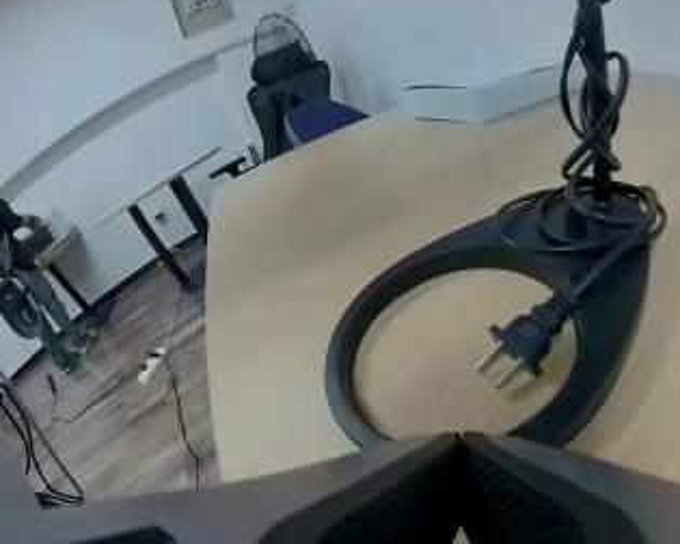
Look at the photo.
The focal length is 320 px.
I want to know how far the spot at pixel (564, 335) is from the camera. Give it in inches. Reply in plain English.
In camera coordinates, the spot at pixel (564, 335) has a depth of 5.0 inches.
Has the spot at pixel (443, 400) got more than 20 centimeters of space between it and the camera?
nope
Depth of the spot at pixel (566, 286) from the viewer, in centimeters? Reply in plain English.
From the viewpoint of this photo, the spot at pixel (566, 286) is 13.4 centimeters away.
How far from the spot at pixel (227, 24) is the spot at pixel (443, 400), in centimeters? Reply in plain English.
The 3D distance between the spot at pixel (443, 400) and the spot at pixel (227, 24) comes to 340.4 centimeters.
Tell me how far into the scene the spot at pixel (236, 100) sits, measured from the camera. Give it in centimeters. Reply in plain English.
The spot at pixel (236, 100) sits 288.0 centimeters from the camera.
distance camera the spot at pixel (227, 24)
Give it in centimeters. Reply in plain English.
From the viewpoint of this photo, the spot at pixel (227, 24) is 255.9 centimeters away.
